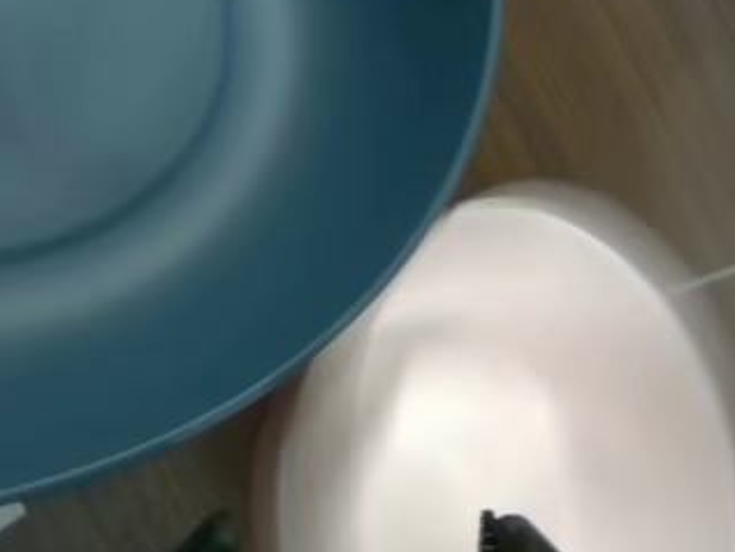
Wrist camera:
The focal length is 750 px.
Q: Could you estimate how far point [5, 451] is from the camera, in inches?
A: 4.5 in
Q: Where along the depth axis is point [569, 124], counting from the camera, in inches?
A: 10.1 in
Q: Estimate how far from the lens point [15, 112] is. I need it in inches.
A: 6.3 in
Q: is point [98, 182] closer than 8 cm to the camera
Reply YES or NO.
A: NO
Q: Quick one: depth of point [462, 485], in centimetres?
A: 20.3 cm
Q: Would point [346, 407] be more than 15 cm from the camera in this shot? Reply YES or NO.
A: YES
